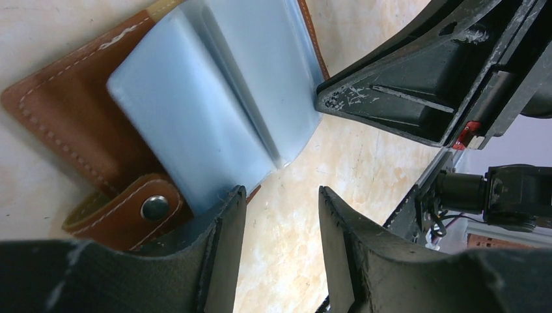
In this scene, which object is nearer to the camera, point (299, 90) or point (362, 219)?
point (362, 219)

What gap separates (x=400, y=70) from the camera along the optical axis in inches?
6.19

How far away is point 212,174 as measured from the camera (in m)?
0.13

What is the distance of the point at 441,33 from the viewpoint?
0.466 ft

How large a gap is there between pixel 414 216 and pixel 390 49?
1.016 ft

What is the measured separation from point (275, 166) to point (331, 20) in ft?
0.42

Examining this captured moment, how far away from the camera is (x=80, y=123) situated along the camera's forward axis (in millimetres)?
97

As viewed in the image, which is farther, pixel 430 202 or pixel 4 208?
pixel 430 202

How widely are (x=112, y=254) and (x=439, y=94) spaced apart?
179 millimetres

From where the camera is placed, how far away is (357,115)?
0.573 ft

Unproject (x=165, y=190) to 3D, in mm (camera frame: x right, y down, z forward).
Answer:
(-46, 13, 112)

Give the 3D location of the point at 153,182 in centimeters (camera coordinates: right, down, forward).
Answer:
(-4.9, 1.0, 10.8)

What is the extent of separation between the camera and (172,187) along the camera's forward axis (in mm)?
115

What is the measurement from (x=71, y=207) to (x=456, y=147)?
0.20 meters

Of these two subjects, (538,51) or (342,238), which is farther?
(538,51)

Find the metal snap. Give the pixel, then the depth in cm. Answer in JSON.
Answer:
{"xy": [155, 207], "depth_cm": 11.0}

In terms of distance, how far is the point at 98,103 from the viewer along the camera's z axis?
100 millimetres

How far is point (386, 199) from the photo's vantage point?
0.33 m
